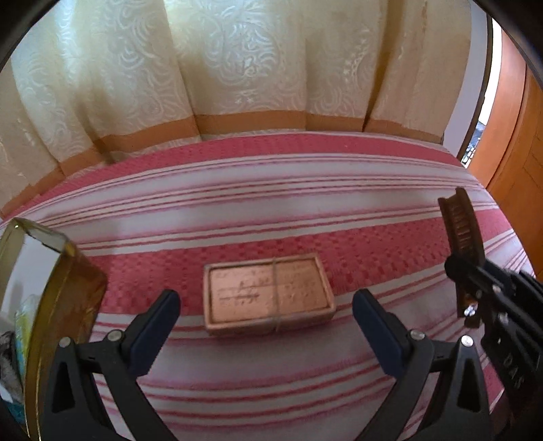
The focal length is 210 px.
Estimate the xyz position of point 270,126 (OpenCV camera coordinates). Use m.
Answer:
(0.008, -0.147, 0.260)

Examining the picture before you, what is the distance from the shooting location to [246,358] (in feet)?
0.33

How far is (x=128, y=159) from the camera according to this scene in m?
0.24

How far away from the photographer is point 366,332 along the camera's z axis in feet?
0.28

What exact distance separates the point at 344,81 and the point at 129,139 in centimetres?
30.9

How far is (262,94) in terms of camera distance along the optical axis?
0.22 metres

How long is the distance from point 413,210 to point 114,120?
382 millimetres

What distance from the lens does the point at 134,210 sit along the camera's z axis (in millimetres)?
174

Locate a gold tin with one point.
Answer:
(51, 299)

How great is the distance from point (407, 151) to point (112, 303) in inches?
16.66

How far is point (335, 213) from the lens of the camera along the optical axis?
172mm

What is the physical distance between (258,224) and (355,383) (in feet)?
0.44

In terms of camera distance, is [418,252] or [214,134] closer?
[418,252]

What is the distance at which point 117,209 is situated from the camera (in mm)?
175

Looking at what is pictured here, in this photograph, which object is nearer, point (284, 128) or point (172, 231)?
point (172, 231)

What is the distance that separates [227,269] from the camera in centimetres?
12.1

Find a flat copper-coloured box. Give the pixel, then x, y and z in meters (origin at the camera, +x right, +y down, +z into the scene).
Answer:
[267,293], at (0.001, 0.034, 0.111)

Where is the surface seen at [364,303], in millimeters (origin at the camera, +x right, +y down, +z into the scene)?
(50, 36, 90)

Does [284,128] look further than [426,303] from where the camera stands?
Yes

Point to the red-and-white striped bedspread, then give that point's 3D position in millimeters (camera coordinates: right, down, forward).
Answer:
[271, 189], at (6, -39, 189)

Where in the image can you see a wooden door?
(519, 163)
